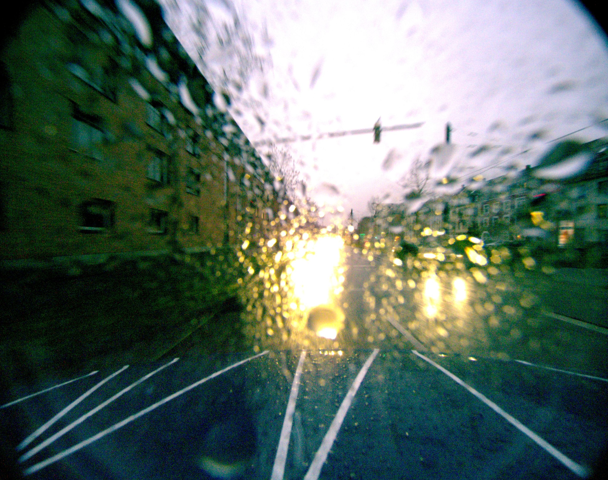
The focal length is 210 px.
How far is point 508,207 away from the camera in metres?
45.7

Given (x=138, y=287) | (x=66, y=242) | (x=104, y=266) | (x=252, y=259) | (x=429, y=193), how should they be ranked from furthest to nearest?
(x=429, y=193) > (x=252, y=259) > (x=104, y=266) > (x=66, y=242) > (x=138, y=287)

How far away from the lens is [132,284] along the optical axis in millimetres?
6721

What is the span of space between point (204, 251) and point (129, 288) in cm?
1319

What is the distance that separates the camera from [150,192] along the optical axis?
41.7ft

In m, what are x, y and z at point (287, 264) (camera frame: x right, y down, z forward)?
(-1.13, 1.44, 13.63)

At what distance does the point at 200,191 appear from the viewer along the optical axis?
59.5ft

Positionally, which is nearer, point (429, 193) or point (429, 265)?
point (429, 265)

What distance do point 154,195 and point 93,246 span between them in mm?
4672

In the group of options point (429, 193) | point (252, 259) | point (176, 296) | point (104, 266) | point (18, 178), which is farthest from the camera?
point (429, 193)

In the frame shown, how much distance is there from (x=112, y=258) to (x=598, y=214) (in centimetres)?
5605

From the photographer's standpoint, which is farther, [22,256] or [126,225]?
[126,225]

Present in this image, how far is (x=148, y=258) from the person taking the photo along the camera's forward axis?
41.4 ft

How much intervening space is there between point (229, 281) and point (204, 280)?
0.96m

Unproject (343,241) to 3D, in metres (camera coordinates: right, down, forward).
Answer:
(11.30, -0.13, 62.10)

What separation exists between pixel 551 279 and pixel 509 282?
1.79 m

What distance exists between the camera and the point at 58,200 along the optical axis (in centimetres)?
827

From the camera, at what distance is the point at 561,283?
6799mm

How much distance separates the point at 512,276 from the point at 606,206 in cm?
4097

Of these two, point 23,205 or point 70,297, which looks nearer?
point 70,297

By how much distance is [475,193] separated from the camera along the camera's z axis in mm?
55579

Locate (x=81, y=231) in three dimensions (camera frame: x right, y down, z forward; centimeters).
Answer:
(-985, -46, 943)

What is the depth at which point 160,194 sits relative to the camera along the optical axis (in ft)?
44.6
